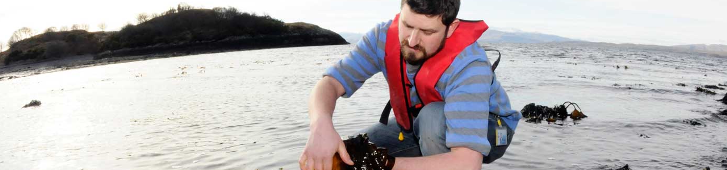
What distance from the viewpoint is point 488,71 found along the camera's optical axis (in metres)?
2.95

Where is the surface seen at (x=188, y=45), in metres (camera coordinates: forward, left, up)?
(56.96, 19.46, 4.44)

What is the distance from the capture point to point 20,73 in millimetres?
31703

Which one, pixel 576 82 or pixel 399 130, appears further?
pixel 576 82

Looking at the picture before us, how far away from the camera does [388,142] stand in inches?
145

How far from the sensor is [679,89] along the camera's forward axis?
50.9ft

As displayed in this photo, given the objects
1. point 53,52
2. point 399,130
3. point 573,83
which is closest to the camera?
point 399,130

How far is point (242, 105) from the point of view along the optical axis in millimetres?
11132

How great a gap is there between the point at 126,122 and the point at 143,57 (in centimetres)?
3913

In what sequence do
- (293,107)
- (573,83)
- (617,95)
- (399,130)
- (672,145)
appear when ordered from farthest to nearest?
(573,83) > (617,95) > (293,107) > (672,145) > (399,130)

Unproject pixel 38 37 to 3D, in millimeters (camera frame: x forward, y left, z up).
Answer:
(62549, 39871, 5863)

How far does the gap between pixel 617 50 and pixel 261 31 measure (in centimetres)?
4705

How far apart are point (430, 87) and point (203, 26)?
66.4 m

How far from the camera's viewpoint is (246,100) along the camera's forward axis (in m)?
12.0

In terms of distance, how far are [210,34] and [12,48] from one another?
21.3 meters

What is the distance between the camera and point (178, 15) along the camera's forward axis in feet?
225

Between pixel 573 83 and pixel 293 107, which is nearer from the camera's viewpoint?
pixel 293 107

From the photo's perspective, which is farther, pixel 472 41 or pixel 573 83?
pixel 573 83

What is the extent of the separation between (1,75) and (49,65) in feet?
24.8

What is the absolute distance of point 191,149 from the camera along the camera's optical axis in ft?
22.4

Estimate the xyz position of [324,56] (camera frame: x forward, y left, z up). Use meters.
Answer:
(36.78, 2.83, 2.07)

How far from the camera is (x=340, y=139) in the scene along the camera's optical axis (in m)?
2.44

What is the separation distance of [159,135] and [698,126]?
28.9 ft
